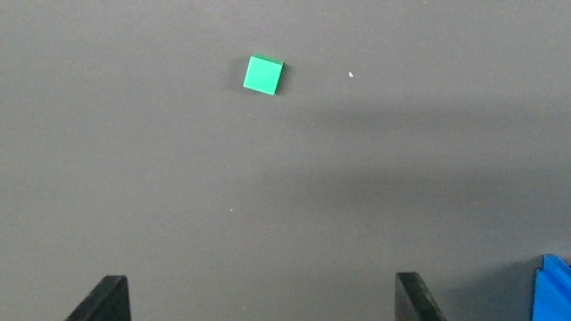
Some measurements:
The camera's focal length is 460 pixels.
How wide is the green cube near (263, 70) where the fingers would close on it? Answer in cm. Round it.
4cm
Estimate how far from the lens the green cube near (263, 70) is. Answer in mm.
507mm
